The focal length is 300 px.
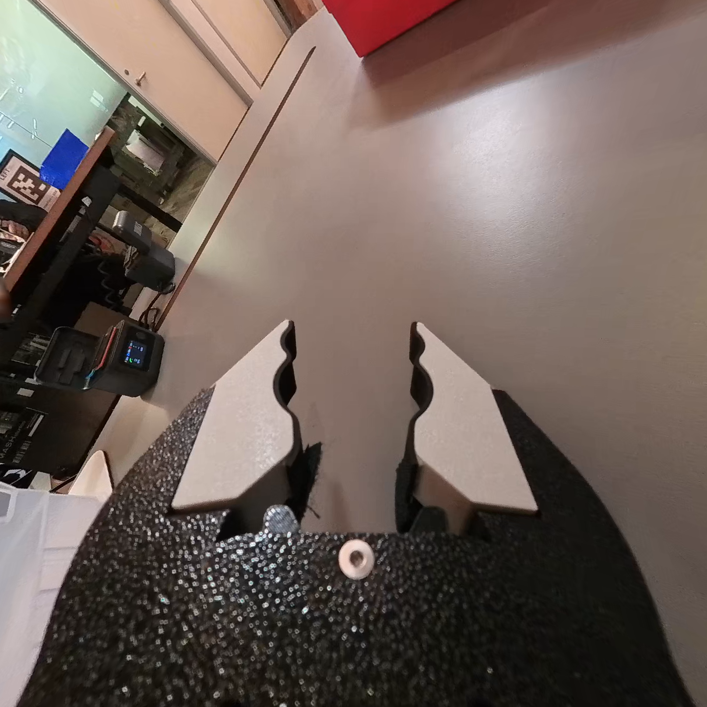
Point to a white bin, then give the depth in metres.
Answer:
(23, 555), 0.145 metres

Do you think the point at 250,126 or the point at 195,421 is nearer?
the point at 195,421

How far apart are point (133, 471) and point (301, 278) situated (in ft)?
0.678

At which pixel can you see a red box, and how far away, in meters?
[382,19], 0.313 meters

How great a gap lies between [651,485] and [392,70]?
0.397 meters

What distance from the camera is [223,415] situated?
0.082m

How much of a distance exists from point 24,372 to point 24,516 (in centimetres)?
183.0

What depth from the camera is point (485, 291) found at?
0.151 metres

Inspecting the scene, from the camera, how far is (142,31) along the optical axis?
2.915m

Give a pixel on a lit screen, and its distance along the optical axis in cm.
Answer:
[134, 354], 33.5 cm

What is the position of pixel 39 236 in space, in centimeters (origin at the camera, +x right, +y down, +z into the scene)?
(-120.7, -44.9, 113.9)

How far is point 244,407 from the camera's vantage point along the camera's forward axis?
8.4 centimetres

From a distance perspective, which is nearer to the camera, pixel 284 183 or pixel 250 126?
pixel 284 183

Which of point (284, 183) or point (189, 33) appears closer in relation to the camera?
point (284, 183)

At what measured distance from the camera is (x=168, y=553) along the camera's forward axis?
54 millimetres

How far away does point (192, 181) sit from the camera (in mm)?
3979

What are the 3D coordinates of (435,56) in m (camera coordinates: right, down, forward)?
(0.073, -0.266, 0.266)

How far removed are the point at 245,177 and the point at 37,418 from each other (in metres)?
0.465

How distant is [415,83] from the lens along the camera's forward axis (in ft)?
0.882

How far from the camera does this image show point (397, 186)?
22.6cm
